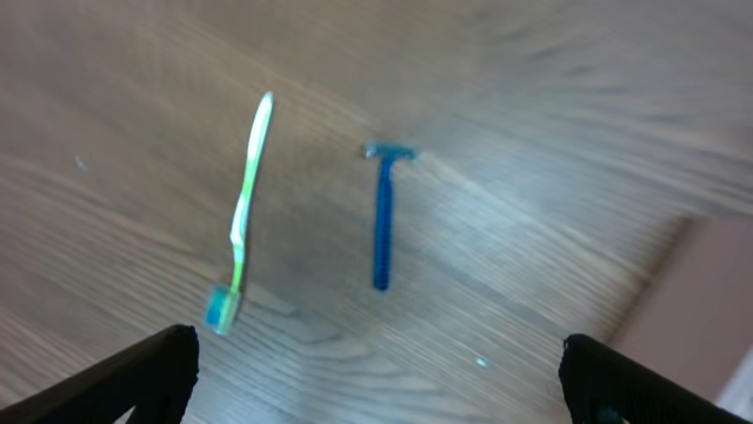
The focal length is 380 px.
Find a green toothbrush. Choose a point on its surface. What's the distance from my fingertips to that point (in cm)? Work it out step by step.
Where the fingertips would meet: pixel (373, 348), depth ≈ 9.5 cm
Green toothbrush: pixel (226, 296), depth ≈ 30.6 cm
Ahead = object depth - fingertip depth = 30.6 - 9.5 = 21.1 cm
Right of the fingertips ≈ -12.0 cm
Down from the fingertips ≈ 3.3 cm
Straight-line distance = sqrt(ahead^2 + right^2 + down^2) = sqrt(21.1^2 + (-12.0)^2 + 3.3^2) = 24.5 cm
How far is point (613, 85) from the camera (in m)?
0.30
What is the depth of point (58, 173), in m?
0.31
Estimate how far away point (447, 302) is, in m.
0.30
